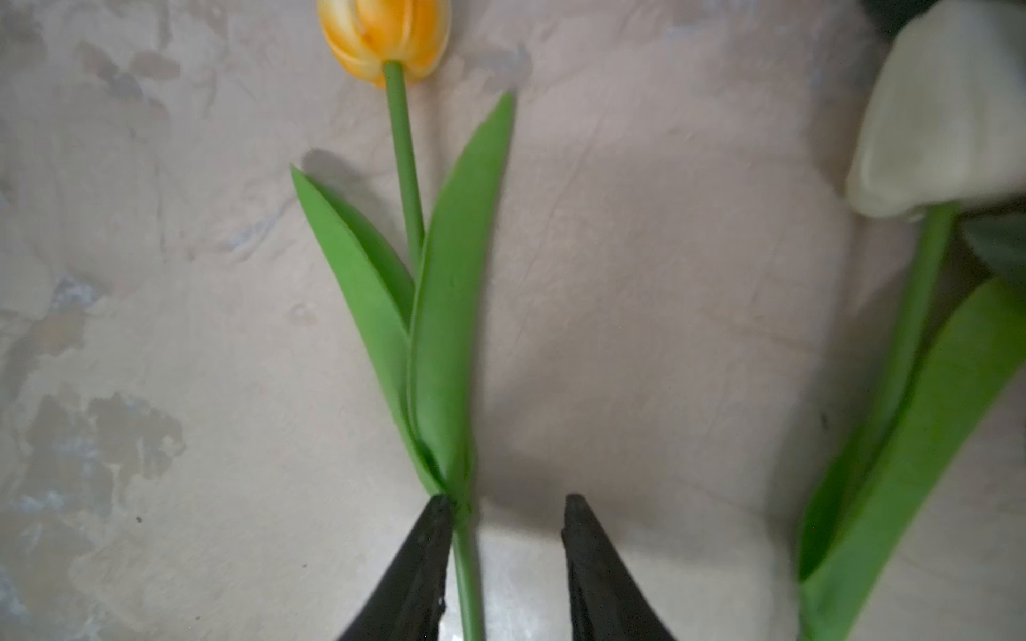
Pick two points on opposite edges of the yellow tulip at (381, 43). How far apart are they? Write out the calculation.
Actual size ≈ 3.0 cm
Opposite edges: (328, 43), (447, 43)
Size in the image = 447 − 328 = 119 px
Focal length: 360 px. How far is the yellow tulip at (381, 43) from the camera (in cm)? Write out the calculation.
Depth = focal length × actual size / size in the image = 360 × 3.0 / 119 = 9.1 cm
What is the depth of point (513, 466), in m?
0.107
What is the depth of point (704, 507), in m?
0.101
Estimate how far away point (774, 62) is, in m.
0.101
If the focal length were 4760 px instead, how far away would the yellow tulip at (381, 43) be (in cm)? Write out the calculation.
Depth = focal length × actual size / size in the image = 4760 × 3.0 / 119 = 120.0 cm
